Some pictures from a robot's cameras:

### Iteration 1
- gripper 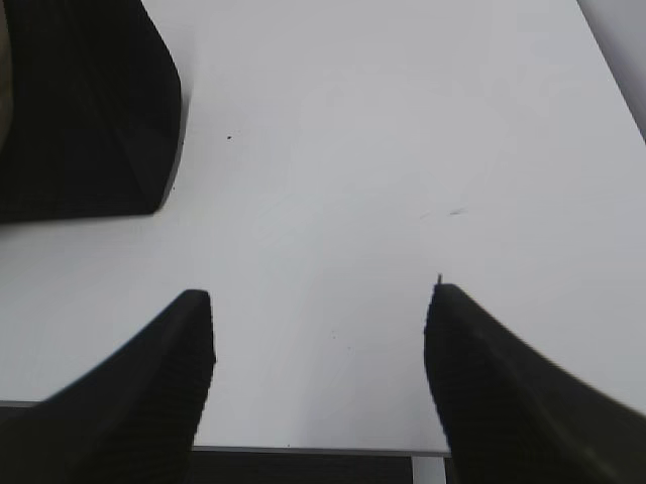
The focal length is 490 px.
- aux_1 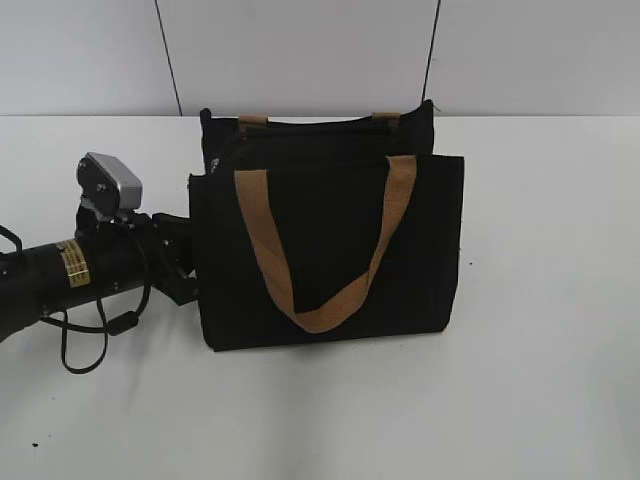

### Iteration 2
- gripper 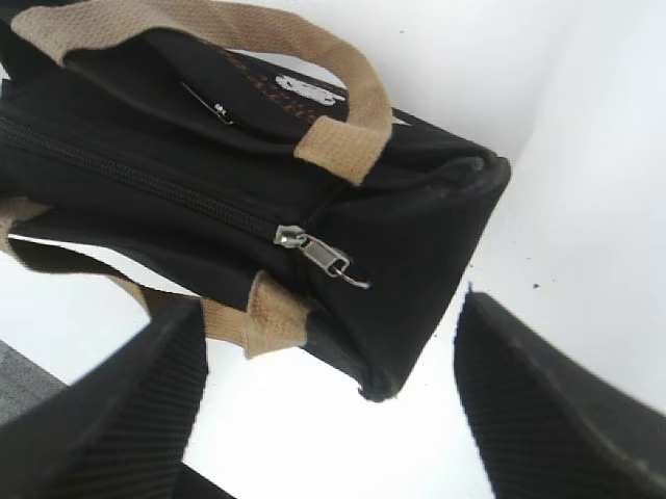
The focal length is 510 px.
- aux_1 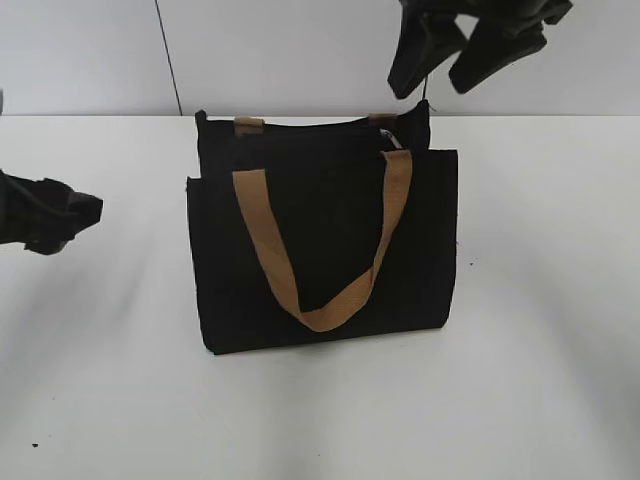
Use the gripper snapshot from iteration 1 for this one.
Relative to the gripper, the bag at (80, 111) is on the left.
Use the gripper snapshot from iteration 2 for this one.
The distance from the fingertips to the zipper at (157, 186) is ten centimetres.
